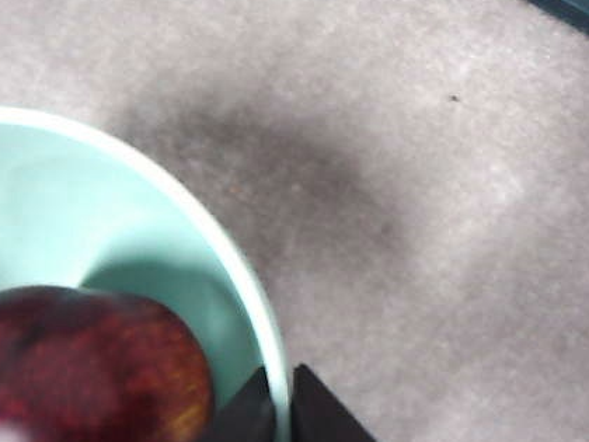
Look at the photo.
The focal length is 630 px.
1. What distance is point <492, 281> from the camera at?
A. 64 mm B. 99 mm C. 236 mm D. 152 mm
D
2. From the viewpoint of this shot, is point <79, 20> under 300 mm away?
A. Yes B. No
A
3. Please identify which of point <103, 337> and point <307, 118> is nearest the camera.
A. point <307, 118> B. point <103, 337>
B
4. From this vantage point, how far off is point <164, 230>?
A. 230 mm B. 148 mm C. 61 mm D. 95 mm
B
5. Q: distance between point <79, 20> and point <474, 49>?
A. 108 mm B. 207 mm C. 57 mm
A
